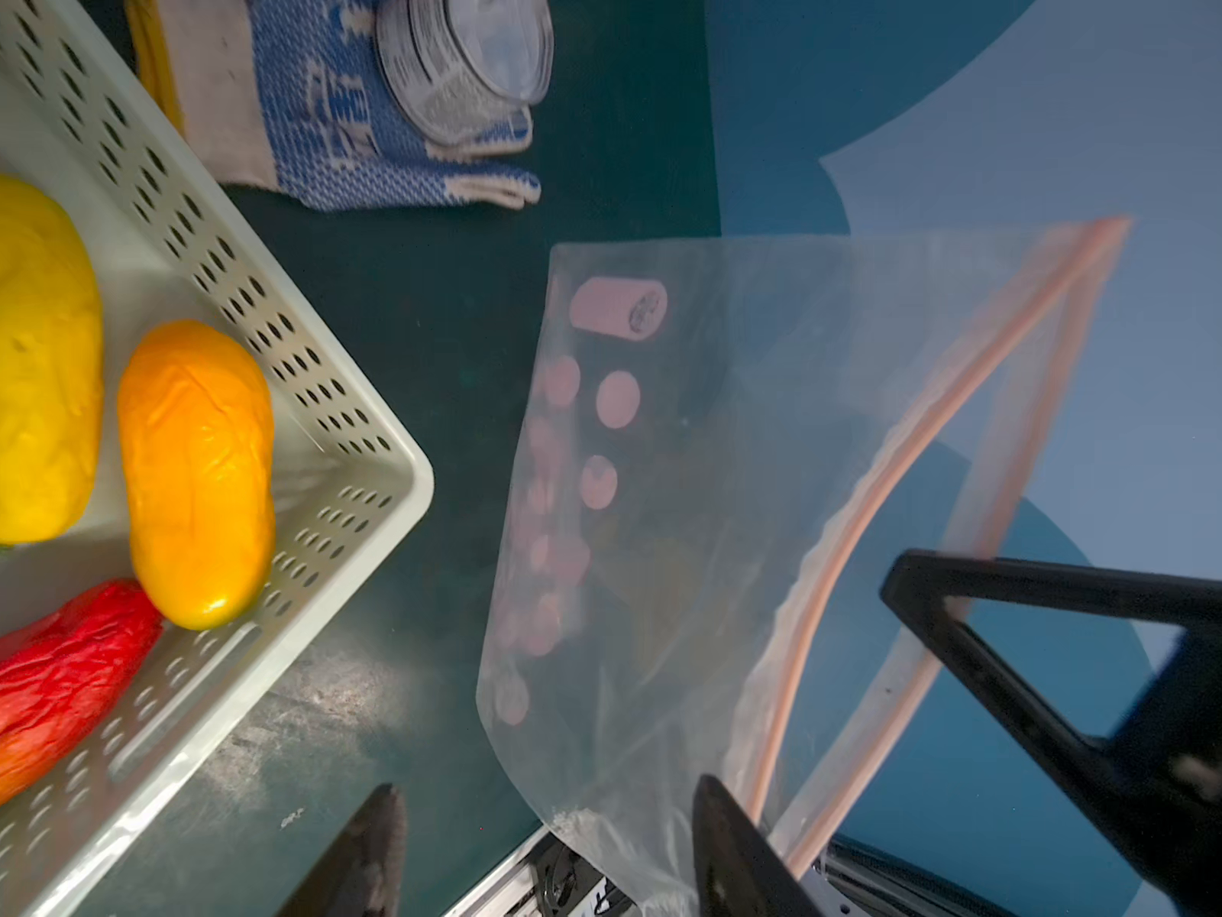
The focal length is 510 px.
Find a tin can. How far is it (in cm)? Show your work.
Pixel: (466, 64)
Endpoints: (384, 72), (550, 72)
Apparent size = 550 - 384 = 166 px
Physical size ≈ 8.5 cm
Depth = focal length · physical size / apparent size = 510 · 8.5 / 166 = 26.1 cm
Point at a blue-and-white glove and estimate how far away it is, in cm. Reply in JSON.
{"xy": [347, 119], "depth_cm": 26.1}
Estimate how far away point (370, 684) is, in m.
0.31
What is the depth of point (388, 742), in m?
0.32
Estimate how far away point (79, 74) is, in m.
0.16
